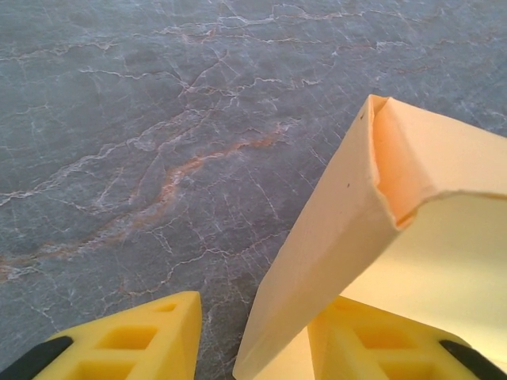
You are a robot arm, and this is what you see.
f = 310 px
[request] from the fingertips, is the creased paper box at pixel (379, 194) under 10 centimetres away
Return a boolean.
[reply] True
